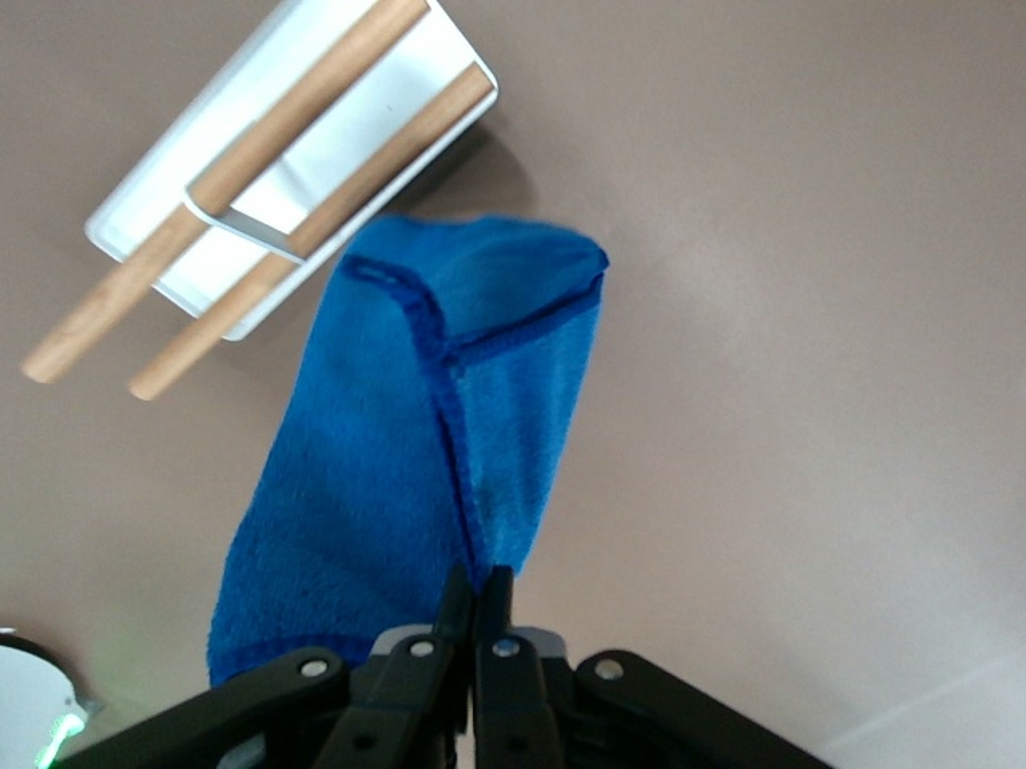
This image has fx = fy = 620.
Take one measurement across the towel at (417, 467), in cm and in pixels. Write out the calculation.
True span: about 8.1 cm
Edges: (285, 418), (540, 513)
Apparent span = sqrt((540 - 285)^2 + (513 - 418)^2) = 272 px
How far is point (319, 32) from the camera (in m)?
0.331
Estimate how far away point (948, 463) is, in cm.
62.2
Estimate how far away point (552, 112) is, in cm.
37.6
